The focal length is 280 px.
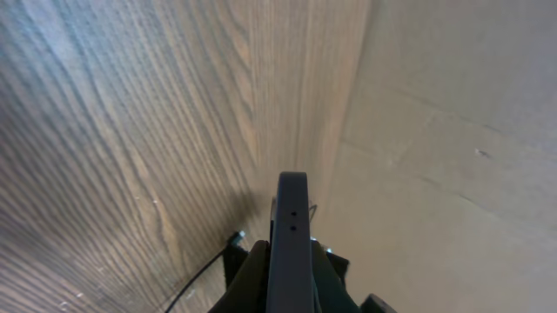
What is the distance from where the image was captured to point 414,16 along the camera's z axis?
0.379 metres

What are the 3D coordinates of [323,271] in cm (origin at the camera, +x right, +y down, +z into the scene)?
(1.1, 2.9, 7.0)

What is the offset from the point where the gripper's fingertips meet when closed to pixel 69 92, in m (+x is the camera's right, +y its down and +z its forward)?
(-0.108, -0.067, 0.051)

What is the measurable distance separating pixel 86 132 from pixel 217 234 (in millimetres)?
213

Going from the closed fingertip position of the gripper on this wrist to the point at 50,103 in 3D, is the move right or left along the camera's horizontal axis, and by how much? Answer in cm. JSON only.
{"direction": "left", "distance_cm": 11.5}

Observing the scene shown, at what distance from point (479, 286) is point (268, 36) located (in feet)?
2.102

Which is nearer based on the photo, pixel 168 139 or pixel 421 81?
pixel 168 139

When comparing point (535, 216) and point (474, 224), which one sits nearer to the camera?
point (535, 216)

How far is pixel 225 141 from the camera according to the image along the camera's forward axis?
272mm

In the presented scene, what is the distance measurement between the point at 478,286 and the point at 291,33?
0.625 meters

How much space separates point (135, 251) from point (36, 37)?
0.178 meters

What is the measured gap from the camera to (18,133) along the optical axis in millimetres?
137

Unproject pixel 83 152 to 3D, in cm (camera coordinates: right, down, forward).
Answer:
(-11.6, -0.3, 16.6)

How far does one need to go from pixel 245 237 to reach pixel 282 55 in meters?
0.263

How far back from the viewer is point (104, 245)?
0.210m

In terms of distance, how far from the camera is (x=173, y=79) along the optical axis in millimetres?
193

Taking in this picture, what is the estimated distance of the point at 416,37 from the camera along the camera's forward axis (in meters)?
0.393

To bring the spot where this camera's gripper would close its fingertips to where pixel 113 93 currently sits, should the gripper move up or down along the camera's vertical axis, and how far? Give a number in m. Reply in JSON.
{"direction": "up", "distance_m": 0.071}

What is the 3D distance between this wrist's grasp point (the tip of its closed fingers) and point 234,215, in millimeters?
269

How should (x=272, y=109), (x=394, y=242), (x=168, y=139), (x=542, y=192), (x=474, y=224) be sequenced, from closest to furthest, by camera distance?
(x=168, y=139), (x=272, y=109), (x=542, y=192), (x=474, y=224), (x=394, y=242)

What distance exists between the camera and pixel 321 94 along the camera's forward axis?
39.7cm

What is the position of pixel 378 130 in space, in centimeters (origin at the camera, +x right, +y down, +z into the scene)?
(18.1, -4.8, 51.8)

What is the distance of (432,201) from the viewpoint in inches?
20.83

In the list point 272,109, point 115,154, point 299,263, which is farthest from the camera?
point 272,109

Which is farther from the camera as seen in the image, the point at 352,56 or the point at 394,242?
the point at 394,242

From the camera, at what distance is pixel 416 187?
1.754ft

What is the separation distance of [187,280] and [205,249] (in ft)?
0.141
